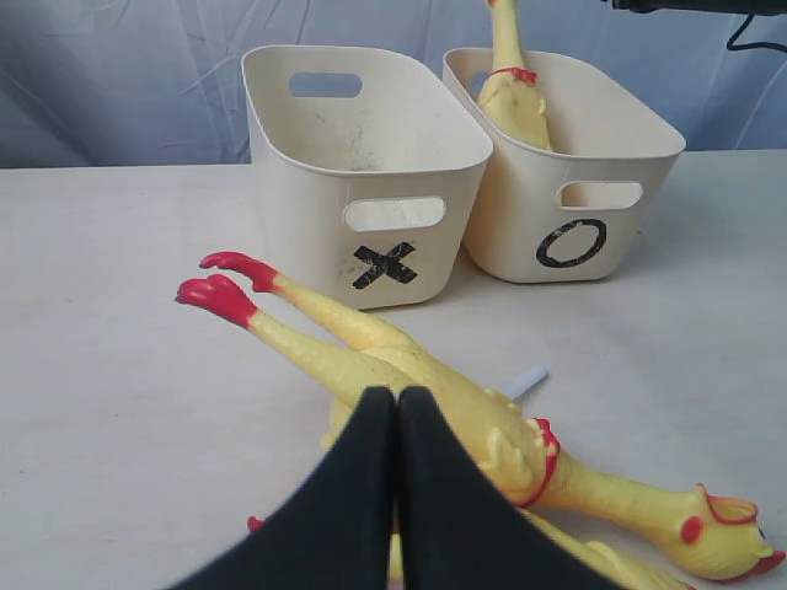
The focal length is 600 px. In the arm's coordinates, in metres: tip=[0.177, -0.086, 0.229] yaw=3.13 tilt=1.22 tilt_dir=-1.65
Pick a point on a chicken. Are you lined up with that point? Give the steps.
Chicken: pixel (708, 535)
Spot straight below the gripper: below the picture
Offset right in the picture ≈ 0.213 m
Offset up in the picture ≈ 0.090 m
Picture right, in the arm's axes = (cos(yaw), sin(yaw)) = (cos(3.13), sin(3.13)) = (-1.000, 0.012)
Picture up, in the arm's axes = (-sin(yaw), cos(yaw)) = (-0.012, -1.000)
Move = offset right × picture right + offset up × picture up = 0.213 × (-1.000, 0.012) + 0.090 × (-0.012, -1.000) = (-0.214, -0.087) m
Target = tip + move = (0.177, -0.086) + (-0.214, -0.087) = (-0.037, -0.173) m
Length of the move = √((-0.214)² + (-0.087)²) = 0.231 m
Lined up (within 0.02 m)? 0.231 ≥ 0.02, so no
